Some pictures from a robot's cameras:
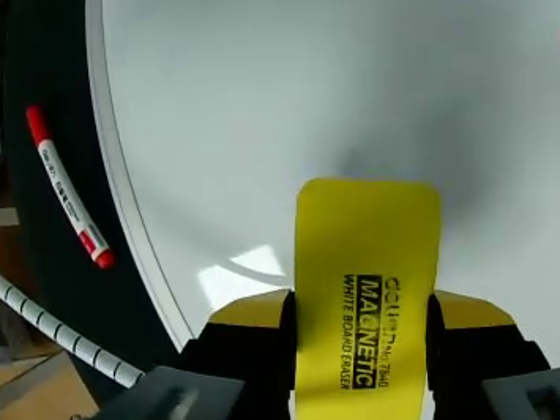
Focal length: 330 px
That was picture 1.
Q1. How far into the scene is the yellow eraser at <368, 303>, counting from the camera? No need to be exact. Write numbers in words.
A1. ninety-eight millimetres

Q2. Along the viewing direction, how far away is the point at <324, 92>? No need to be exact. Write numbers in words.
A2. one hundred eighty-one millimetres

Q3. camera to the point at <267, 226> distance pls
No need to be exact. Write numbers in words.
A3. one hundred ninety-one millimetres

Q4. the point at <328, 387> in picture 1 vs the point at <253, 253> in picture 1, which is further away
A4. the point at <253, 253> in picture 1

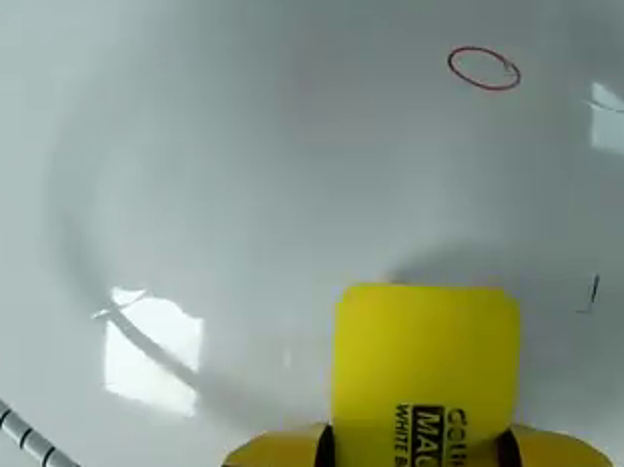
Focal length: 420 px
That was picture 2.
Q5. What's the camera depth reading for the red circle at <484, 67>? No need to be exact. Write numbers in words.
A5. one hundred sixty-nine millimetres

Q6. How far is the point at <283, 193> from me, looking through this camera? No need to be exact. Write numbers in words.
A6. one hundred sixty-eight millimetres

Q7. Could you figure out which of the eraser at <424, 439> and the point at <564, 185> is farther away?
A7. the point at <564, 185>

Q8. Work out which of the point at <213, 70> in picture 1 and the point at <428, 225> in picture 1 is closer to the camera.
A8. the point at <428, 225> in picture 1

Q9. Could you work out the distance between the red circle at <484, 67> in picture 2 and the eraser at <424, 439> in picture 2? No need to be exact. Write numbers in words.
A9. one hundred fifty-six millimetres

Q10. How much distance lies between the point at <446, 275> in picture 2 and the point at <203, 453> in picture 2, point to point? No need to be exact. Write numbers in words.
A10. one hundred twenty-seven millimetres

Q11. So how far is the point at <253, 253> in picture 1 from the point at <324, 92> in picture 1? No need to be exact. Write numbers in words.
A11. one hundred one millimetres

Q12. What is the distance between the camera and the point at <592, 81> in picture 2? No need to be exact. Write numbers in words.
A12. one hundred sixty-four millimetres

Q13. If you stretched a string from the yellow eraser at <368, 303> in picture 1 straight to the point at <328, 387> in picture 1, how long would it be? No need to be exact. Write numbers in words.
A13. thirty-five millimetres

